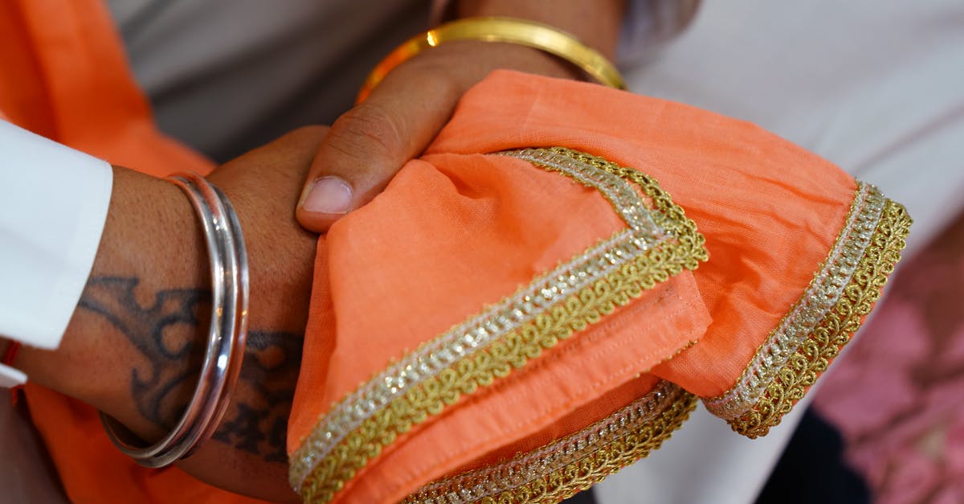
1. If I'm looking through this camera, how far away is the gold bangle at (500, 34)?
31.4cm
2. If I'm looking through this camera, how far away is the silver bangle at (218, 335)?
21.8cm
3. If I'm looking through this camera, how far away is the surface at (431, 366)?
20.1cm
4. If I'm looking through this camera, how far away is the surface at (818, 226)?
23.2cm
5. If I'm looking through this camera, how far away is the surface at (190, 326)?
22.6cm
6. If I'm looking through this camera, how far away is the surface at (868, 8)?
39.1cm
